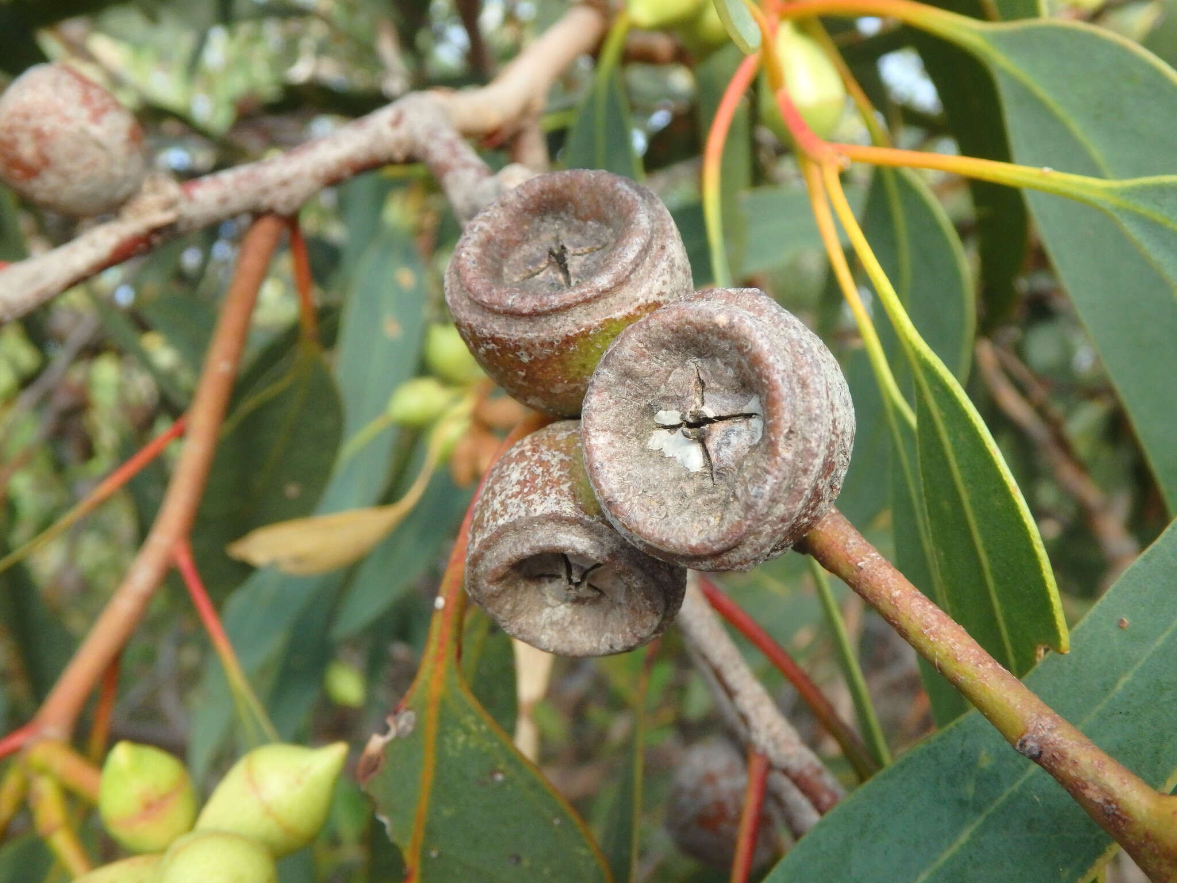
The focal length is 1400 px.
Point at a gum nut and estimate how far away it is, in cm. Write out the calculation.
Position in the image: (717, 430)
Edges: (668, 559), (769, 298)
Size in the image = sqrt((769 - 668)^2 + (559 - 298)^2) = 280 px
Actual size ≈ 1.4 cm
Distance = focal length * actual size / size in the image = 1400 * 1.4 / 280 = 7.0 cm
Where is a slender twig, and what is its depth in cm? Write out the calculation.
Position in the image: (176, 495)
Edges: (66, 738), (281, 219)
Size in the image = sqrt((281 - 66)^2 + (738 - 219)^2) = 562 px
Actual size ≈ 4.4 cm
Distance = focal length * actual size / size in the image = 1400 * 4.4 / 562 = 11.0 cm
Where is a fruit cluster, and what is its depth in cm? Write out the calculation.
Position in the image: (647, 414)
Edges: (580, 171), (672, 616)
Size in the image = sqrt((672 - 580)^2 + (616 - 171)^2) = 454 px
Actual size ≈ 2.5 cm
Distance = focal length * actual size / size in the image = 1400 * 2.5 / 454 = 7.7 cm
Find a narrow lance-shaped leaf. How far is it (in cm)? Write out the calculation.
Position in the image: (972, 507)
Edges: (860, 232), (1029, 667)
Size in the image = sqrt((1029 - 860)^2 + (667 - 232)^2) = 467 px
Actual size ≈ 2.8 cm
Distance = focal length * actual size / size in the image = 1400 * 2.8 / 467 = 8.4 cm
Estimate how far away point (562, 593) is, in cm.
8.2
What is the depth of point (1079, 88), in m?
0.105
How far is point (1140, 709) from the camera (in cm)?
8.0
